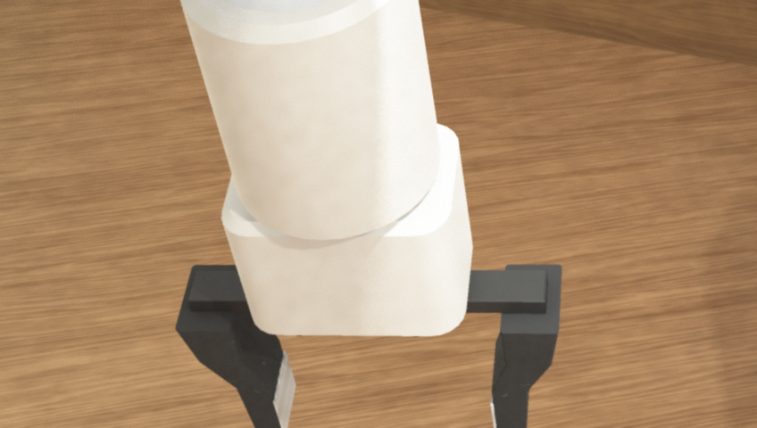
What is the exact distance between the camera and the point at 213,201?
9.075 ft

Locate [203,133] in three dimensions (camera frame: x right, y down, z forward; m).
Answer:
(-0.361, -0.166, 3.036)

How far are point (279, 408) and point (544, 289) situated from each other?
101mm

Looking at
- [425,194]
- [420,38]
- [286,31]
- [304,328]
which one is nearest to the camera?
[286,31]

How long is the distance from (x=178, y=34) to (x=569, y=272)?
4.636 ft

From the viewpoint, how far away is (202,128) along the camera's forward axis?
3055 mm

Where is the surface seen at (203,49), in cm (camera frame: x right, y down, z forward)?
(-4.1, -3.9, 34.7)

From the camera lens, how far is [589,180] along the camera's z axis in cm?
281.4

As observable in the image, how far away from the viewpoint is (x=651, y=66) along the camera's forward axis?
331.2 cm

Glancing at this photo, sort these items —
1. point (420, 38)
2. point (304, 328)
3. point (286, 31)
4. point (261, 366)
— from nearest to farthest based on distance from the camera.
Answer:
point (286, 31) < point (420, 38) < point (304, 328) < point (261, 366)

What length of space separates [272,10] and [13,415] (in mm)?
1936

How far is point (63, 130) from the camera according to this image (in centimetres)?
305.9

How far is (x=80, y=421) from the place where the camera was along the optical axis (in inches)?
84.78

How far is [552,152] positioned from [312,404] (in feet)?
3.132

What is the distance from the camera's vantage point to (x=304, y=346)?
2.320 metres

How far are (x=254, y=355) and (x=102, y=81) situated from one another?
2.910m

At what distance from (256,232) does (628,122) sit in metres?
2.719

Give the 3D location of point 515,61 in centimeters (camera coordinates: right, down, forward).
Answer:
(31.2, -34.8, 335.4)

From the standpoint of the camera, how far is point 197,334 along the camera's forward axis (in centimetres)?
43.9

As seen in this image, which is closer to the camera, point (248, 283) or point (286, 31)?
point (286, 31)

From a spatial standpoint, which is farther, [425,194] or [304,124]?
[425,194]

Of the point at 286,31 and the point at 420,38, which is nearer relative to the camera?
the point at 286,31

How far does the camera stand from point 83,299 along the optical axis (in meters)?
2.459
